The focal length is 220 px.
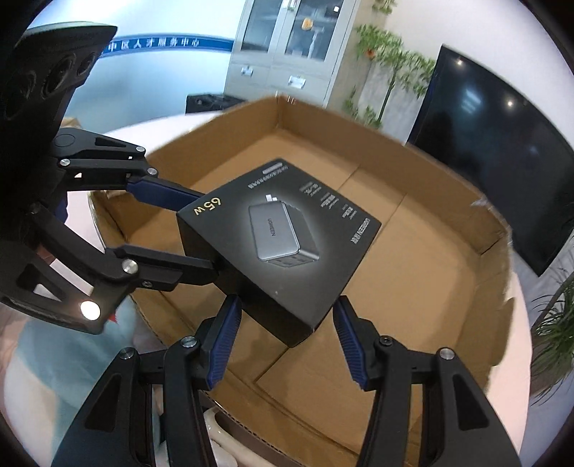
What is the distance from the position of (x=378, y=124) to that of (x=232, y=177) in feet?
3.818

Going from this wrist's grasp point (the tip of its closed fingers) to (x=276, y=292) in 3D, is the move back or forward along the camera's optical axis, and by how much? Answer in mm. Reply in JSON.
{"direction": "back", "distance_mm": 30}

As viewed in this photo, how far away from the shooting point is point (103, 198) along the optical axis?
6.82 inches

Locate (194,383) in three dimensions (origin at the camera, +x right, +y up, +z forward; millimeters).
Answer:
(-32, -51, 63)

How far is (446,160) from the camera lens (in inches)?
32.23

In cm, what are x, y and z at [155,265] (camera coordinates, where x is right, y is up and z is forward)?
(-6.0, -1.2, 9.1)

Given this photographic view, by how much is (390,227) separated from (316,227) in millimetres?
185

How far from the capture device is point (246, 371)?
0.162 meters

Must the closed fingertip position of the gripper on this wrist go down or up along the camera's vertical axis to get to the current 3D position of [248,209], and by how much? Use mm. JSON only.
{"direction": "up", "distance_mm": 54}

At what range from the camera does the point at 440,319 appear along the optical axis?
0.660 ft

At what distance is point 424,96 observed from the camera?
827mm

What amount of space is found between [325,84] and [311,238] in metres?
1.070

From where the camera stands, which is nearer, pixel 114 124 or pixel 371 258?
pixel 371 258

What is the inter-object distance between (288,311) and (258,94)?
1347mm

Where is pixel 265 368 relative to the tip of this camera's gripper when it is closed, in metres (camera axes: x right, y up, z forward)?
(-0.017, -0.071, 0.037)

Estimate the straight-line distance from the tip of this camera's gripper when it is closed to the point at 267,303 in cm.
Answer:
2.8

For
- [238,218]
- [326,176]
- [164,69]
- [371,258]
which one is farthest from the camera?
[164,69]

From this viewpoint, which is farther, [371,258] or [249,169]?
[249,169]

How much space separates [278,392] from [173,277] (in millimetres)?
133

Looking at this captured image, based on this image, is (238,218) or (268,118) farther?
(268,118)

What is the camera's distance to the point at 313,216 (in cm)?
13.2

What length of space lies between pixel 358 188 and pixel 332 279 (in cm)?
22.7

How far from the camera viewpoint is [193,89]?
1180 mm

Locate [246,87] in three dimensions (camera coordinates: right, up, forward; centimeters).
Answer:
(-23.3, 93.3, 112.4)

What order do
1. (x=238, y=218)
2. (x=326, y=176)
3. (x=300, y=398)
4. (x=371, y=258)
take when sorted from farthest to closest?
1. (x=326, y=176)
2. (x=371, y=258)
3. (x=300, y=398)
4. (x=238, y=218)

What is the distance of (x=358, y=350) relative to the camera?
7.7cm

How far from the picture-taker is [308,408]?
0.491 feet
